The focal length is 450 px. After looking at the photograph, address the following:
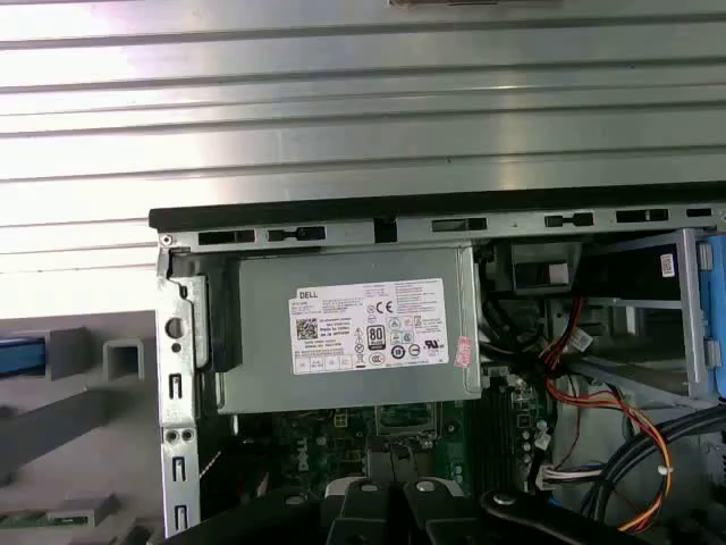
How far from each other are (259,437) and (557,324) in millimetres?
250

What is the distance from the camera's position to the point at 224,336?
0.212m

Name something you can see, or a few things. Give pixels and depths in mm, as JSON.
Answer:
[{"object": "power-supply box", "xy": [351, 341], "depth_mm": 222}]

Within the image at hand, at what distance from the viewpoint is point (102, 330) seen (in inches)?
14.63

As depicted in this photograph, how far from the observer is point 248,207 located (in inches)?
8.34

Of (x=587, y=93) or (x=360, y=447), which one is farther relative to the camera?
(x=587, y=93)

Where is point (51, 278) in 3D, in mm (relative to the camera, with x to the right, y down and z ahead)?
(-264, 1, 376)

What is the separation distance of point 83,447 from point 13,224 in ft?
0.649

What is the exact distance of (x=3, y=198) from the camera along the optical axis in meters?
0.377

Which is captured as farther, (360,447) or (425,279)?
(360,447)

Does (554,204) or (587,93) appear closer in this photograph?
(554,204)

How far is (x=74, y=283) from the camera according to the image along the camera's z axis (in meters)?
0.376

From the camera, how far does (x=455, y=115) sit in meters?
0.387

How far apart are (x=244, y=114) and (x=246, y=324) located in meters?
0.234

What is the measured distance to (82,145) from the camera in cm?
38.0

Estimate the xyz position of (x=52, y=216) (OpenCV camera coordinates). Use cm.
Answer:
(-26.4, -5.2, 37.8)

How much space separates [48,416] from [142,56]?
0.973 feet

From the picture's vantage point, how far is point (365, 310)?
0.731ft
